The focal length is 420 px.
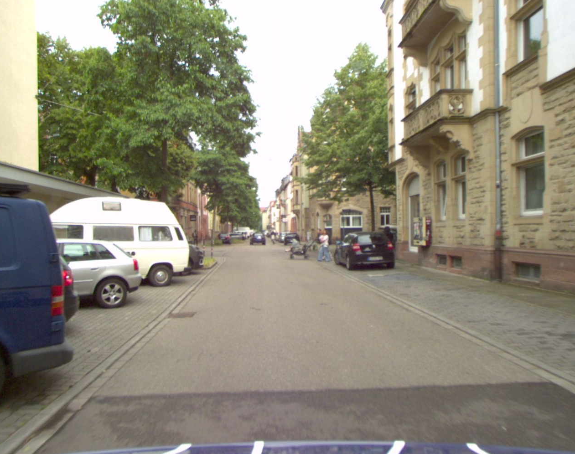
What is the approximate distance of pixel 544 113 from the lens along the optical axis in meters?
9.70

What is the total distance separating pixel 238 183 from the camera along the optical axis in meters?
40.5

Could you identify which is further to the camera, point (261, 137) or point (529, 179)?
point (261, 137)

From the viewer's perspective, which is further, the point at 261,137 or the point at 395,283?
the point at 261,137

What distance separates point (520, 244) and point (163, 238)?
9.38 meters

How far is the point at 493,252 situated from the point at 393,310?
4.57 m

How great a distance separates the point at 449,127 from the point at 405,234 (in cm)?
741

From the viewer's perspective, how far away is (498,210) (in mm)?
11348

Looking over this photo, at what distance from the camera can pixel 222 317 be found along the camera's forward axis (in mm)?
8218

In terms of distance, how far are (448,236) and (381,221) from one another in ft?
91.0

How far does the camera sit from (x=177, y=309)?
915cm

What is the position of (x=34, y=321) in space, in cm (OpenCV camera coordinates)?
(-228, 84, 355)

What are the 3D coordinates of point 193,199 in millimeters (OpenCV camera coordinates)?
(-12450, -3542, 53098)

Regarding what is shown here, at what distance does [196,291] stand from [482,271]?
793cm

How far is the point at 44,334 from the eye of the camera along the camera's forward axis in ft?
11.7

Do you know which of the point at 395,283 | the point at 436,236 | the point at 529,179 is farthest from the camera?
the point at 436,236

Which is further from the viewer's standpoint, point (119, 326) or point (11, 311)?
point (119, 326)

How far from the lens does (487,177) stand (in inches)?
456

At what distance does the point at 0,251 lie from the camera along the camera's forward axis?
11.3 ft

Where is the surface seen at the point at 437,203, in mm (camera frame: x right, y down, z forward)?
(5158, -784, 14895)

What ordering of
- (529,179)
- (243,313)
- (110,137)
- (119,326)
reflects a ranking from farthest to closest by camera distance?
(110,137), (529,179), (243,313), (119,326)

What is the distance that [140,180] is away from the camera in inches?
634

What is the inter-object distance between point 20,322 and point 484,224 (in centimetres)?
1129
